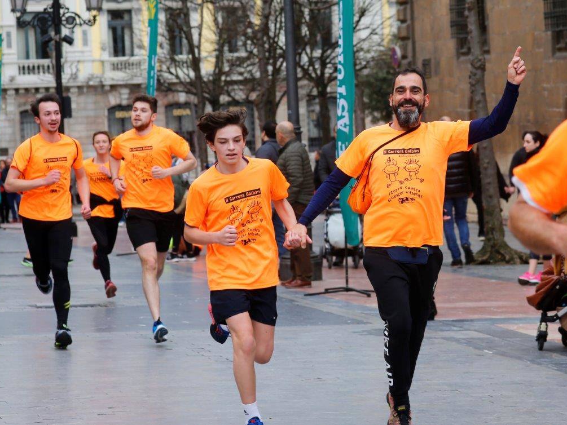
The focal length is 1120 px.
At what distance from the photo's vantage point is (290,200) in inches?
534

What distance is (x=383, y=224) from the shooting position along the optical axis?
5914mm

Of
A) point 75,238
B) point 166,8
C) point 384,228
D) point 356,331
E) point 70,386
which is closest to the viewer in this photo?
point 384,228

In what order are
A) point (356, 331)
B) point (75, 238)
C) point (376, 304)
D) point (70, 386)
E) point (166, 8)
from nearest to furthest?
point (70, 386)
point (356, 331)
point (376, 304)
point (75, 238)
point (166, 8)

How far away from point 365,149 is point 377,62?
40503 mm

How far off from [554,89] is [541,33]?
4.14 ft

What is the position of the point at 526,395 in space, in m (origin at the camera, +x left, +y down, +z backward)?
(-1.48, 1.12, -6.82)

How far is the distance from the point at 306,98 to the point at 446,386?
45536 mm

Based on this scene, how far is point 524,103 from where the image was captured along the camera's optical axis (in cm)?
2407

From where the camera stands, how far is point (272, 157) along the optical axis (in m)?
14.2

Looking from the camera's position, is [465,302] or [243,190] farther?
[465,302]

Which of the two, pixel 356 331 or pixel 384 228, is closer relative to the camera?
pixel 384 228

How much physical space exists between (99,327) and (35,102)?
218 centimetres

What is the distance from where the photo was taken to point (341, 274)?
15.1 metres

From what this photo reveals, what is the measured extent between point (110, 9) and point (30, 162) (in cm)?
4876

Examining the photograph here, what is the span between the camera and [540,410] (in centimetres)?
639

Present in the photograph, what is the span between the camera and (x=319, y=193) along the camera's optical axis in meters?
6.11

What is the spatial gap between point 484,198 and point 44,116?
28.4 ft

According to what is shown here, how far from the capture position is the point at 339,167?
20.0 ft

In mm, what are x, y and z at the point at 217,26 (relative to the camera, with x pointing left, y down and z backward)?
(2424, -6846, -41096)

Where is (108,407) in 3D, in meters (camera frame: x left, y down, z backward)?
(1.04, 1.16, -6.63)

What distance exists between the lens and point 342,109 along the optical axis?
12101mm

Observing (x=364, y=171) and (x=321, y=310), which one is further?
(x=321, y=310)
